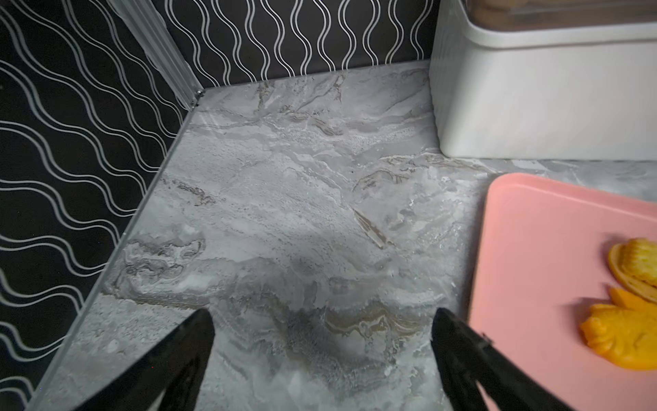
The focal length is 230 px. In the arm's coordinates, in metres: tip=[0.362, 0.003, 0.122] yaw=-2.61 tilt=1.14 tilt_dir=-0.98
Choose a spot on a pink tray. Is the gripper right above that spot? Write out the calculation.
Pink tray: pixel (553, 226)
Going straight down, the gripper lands at: (342, 354)
Error right in the image ≈ 0.196 m
Error up in the image ≈ 0.087 m
Image right, in the arm's axes = (cos(yaw), sin(yaw)) = (cos(-2.61), sin(-2.61)) = (-0.862, -0.507)
Image up, in the arm's axes = (-sin(yaw), cos(yaw)) = (0.507, -0.862)
Move = error right · image right + error up · image up = 0.196 · (-0.862, -0.507) + 0.087 · (0.507, -0.862) = (-0.125, -0.174) m
Target = tip + move = (0.362, 0.003) + (-0.125, -0.174) = (0.237, -0.171) m
Distance to move = √((-0.125)² + (-0.174)²) = 0.214 m
Lined up (within 0.02 m)? 0.214 ≥ 0.02, so no
